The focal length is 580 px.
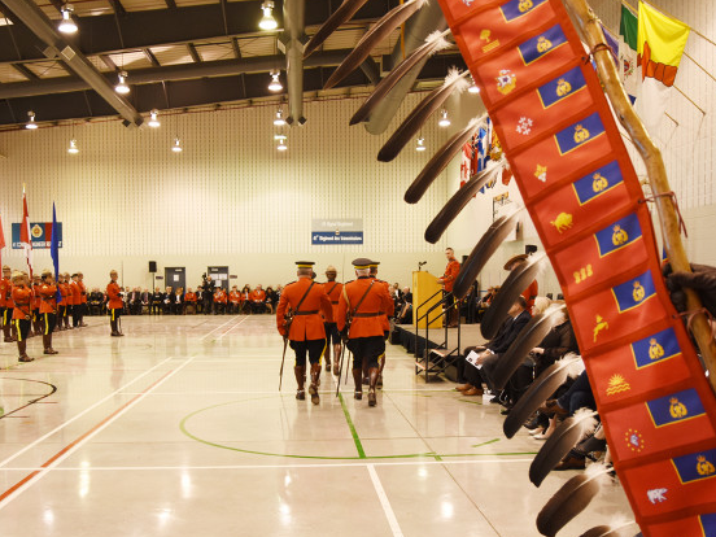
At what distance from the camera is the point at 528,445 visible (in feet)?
19.1

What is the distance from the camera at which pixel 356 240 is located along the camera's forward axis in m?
26.7

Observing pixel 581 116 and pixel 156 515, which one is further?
pixel 156 515

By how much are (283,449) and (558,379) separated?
4.90 m

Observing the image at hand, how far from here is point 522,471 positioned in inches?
198

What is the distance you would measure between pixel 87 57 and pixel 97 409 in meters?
12.8

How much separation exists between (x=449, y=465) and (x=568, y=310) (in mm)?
4365

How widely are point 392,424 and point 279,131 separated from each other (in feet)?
67.1

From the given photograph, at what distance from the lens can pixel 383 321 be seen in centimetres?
813

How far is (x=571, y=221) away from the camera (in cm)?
120

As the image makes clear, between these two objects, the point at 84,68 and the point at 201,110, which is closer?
the point at 84,68

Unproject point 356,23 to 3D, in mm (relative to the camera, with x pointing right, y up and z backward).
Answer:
(-38, 6631, -15960)

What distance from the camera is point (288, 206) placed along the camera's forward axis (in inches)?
1061

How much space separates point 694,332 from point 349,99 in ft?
86.6

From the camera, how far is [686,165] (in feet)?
30.8

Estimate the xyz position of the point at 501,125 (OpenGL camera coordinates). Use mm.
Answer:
(317, 316, -1276)

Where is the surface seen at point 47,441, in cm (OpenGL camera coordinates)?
(-321, -179, -610)

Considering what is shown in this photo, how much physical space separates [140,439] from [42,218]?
77.9 ft

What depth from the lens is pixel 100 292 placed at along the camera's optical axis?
26883 mm

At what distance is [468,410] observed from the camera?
7510 mm

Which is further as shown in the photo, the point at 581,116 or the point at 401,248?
the point at 401,248

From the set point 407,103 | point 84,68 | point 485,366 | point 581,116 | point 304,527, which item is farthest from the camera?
point 407,103

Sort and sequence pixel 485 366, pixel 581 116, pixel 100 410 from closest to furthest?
pixel 581 116, pixel 485 366, pixel 100 410
